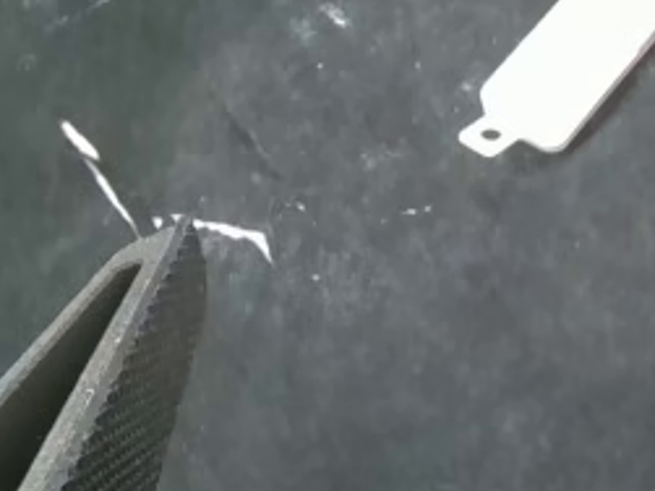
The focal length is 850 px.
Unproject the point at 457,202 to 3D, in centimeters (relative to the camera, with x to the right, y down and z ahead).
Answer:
(4.7, -1.5, 30.0)

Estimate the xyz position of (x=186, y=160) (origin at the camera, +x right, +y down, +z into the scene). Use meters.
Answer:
(-0.054, -0.033, 0.352)

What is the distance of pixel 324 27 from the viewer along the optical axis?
363 millimetres

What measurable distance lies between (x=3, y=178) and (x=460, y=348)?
0.216 metres

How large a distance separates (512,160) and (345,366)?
94 millimetres

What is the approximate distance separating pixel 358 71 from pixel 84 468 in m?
0.274

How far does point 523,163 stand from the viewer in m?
0.298

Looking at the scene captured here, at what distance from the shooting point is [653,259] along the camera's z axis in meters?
0.264

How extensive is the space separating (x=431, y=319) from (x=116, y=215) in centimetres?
14.1

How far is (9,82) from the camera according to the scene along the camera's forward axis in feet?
1.344

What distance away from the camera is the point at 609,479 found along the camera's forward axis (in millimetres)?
236

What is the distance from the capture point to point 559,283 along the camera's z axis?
27.1 cm

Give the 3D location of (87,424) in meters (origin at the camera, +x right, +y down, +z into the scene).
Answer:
(-0.024, 0.019, 0.091)

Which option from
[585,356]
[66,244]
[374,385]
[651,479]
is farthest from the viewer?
[66,244]

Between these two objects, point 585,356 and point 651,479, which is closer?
point 651,479

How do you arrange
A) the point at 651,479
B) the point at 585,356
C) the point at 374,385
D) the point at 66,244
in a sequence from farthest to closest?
1. the point at 66,244
2. the point at 374,385
3. the point at 585,356
4. the point at 651,479

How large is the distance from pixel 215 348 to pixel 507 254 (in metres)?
0.107

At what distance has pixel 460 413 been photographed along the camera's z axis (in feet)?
0.861

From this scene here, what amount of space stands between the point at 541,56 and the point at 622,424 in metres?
0.142

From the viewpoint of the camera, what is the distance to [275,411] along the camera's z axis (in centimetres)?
28.5

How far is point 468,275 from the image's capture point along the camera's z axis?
0.284 metres

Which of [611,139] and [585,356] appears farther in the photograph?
[611,139]

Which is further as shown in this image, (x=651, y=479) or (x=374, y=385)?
(x=374, y=385)
